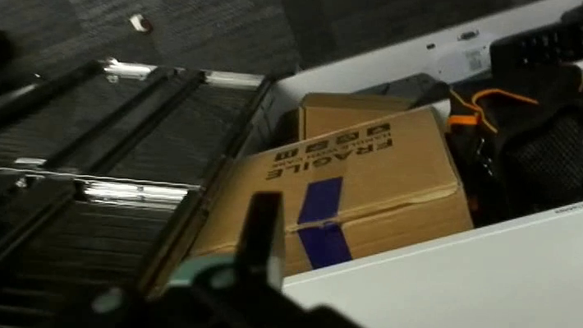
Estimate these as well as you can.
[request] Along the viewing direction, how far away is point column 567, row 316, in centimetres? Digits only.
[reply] 59.3
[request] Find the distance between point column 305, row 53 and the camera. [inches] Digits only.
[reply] 62.7
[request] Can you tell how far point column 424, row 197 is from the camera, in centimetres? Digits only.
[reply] 68.2
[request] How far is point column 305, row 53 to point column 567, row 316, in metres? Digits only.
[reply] 1.121
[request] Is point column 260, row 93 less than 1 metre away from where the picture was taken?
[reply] no
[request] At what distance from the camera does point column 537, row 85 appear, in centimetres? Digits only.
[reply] 83.0
